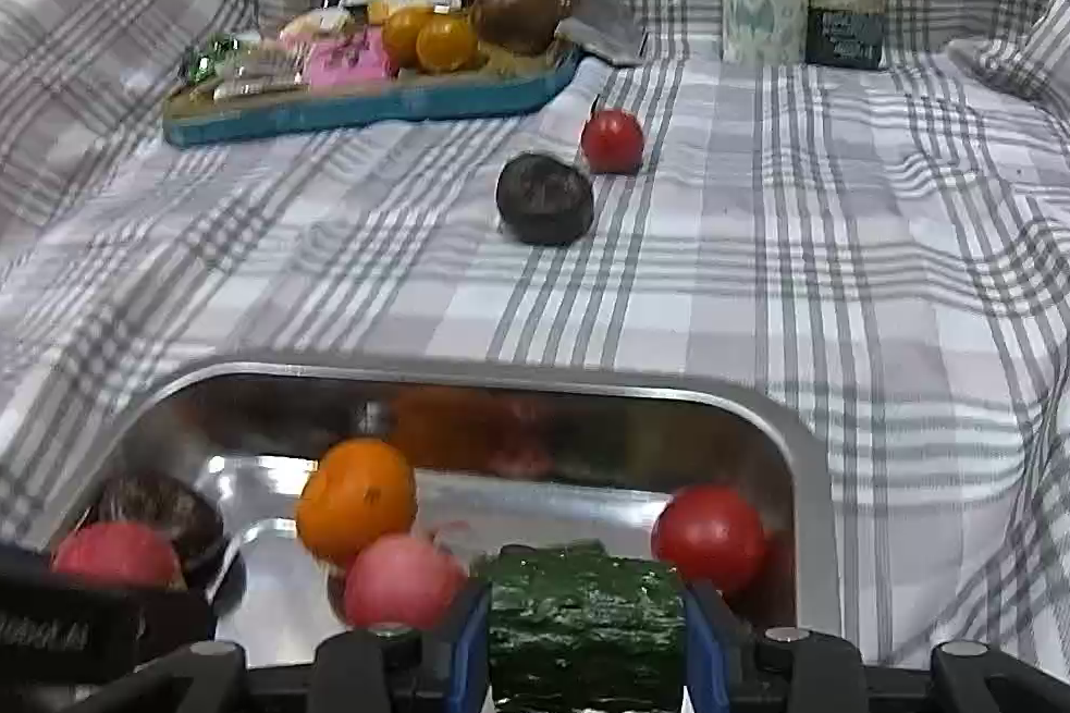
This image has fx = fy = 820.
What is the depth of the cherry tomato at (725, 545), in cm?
24.9
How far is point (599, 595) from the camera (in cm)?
13.2
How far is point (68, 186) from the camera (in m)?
0.487
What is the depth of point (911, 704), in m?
0.087
